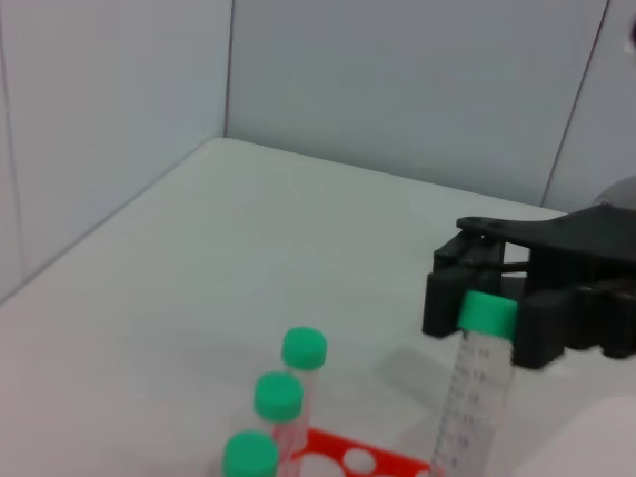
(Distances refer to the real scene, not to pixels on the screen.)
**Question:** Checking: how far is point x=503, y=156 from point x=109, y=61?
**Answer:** 44.5 centimeters

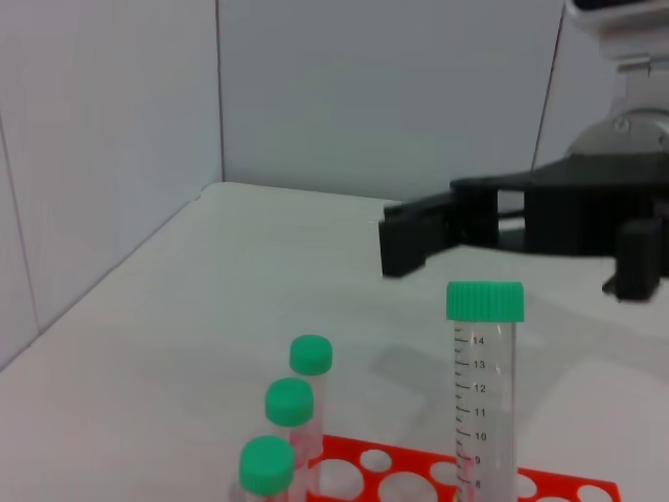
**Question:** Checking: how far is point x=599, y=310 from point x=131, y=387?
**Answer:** 40.7 centimeters

